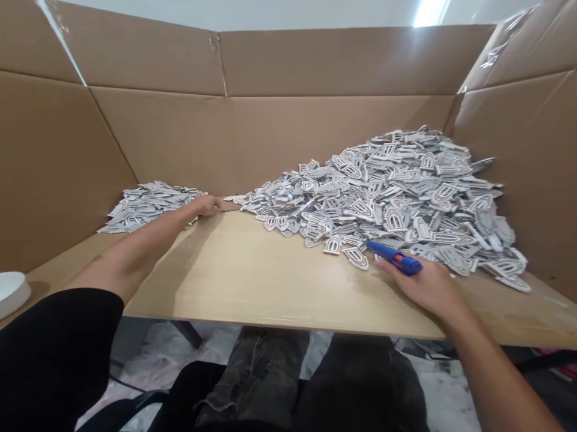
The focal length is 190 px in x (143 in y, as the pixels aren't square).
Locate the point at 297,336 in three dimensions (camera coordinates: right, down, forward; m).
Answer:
(0.016, 0.335, 0.401)

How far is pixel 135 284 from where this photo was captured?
0.785 ft

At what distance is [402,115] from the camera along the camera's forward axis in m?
0.644

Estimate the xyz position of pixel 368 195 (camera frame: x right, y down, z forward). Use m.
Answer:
(0.217, -0.073, 0.537)

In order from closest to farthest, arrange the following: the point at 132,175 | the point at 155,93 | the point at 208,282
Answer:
the point at 208,282
the point at 155,93
the point at 132,175

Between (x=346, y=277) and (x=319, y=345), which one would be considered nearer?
(x=346, y=277)

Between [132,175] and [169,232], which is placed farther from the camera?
[132,175]

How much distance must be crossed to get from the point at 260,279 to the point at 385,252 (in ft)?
0.796

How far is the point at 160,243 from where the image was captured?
0.986 feet

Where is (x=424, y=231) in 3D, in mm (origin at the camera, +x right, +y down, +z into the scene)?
(309, 48, 457)

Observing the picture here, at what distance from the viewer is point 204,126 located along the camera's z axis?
624mm

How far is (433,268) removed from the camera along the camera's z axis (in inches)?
12.03

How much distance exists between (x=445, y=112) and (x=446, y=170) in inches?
12.61

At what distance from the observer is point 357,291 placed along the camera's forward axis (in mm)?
361

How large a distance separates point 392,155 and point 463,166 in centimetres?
17.0

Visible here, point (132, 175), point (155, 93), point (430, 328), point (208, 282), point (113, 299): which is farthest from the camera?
point (132, 175)

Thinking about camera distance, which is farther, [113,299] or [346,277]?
[346,277]

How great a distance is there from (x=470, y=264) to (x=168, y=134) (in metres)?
0.934

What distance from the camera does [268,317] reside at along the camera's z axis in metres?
0.303

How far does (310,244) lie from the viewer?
473 mm

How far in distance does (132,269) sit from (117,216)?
0.419 m

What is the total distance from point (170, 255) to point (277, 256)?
254 millimetres

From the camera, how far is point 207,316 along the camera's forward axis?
299mm
